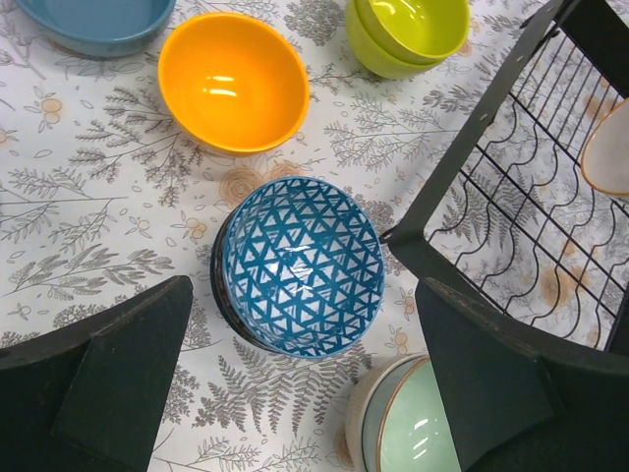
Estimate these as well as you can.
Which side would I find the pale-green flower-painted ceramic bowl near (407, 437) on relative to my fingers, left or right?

Looks like right.

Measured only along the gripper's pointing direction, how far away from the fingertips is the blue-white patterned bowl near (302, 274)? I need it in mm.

86 mm from the fingertips.

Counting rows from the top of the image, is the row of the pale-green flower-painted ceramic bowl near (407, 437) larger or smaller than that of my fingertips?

The row number is larger for the pale-green flower-painted ceramic bowl near (407, 437).

